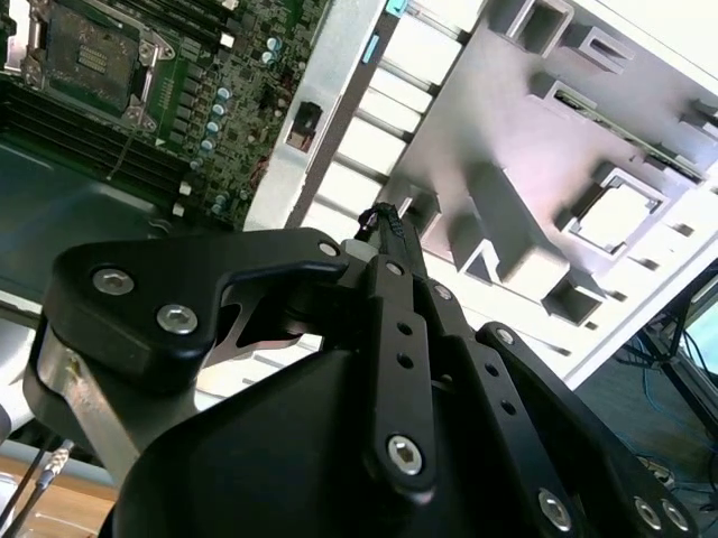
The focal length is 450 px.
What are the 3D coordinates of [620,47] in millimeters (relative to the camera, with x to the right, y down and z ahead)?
(171, -142, 285)

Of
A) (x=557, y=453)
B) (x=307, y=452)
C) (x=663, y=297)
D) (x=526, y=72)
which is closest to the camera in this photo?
(x=307, y=452)

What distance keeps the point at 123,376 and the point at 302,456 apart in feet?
0.11

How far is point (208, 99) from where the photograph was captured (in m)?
0.32

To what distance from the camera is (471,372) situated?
0.09 meters

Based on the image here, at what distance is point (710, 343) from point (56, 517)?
1.75 meters

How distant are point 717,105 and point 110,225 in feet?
1.49

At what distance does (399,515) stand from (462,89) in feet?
1.04

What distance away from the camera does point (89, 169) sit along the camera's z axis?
35.0 centimetres

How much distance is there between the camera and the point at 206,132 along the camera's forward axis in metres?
0.33

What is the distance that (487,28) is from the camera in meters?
0.30

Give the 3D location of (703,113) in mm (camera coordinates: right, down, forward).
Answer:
(246, -108, 312)

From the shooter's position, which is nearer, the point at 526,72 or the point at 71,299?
the point at 71,299

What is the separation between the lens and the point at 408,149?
0.35 m

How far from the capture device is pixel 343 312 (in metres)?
0.12

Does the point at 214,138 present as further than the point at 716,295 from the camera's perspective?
No

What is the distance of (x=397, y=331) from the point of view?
0.308ft

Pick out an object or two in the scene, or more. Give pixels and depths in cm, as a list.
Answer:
- cpu (617,214): 35.3 cm
